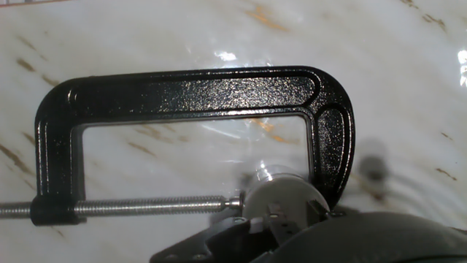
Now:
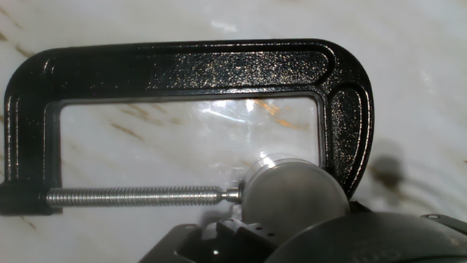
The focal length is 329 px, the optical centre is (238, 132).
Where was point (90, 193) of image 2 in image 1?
[111, 204]
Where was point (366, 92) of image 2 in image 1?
[348, 111]
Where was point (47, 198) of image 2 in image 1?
[75, 209]
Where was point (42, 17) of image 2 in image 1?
[65, 51]
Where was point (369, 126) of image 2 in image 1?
[351, 141]
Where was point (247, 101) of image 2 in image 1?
[246, 120]
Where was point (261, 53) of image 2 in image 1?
[256, 79]
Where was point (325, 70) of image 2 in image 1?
[312, 93]
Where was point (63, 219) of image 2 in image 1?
[87, 228]
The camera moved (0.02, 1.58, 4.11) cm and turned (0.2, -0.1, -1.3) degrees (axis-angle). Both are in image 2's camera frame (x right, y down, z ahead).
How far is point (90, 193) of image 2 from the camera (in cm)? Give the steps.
In image 1: (111, 204)
Lens distortion: small
With the camera's turn undone = (111, 204) rotated by (-0.2, 0.1, 1.3) degrees = (110, 202)
Shift in x = 110 − 90 = 20 px
Pixels from centre = 110 − 238 = -128 px
Depth = (focal length × move right − pixels from centre × move ahead) / shift = (329 × 0.02 − (-128) × 4.11) / 20 = (6.58 − (-526.08)) / 20 = 532.66 / 20 = 26.6 cm
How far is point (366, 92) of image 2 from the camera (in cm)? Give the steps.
In image 1: (348, 111)
Lens distortion: small
With the camera's turn undone = (348, 111) rotated by (-0.2, 0.1, 1.3) degrees = (349, 115)
Shift in y = 115 − 92 = 23 px
Pixels from centre = 115 − 132 = -17 px
Depth = (focal length × move down − pixels from centre × move ahead) / shift = (329 × 1.58 − (-17) × 4.11) / 23 = (519.82 − (-69.87)) / 23 = 589.69 / 23 = 25.6 cm
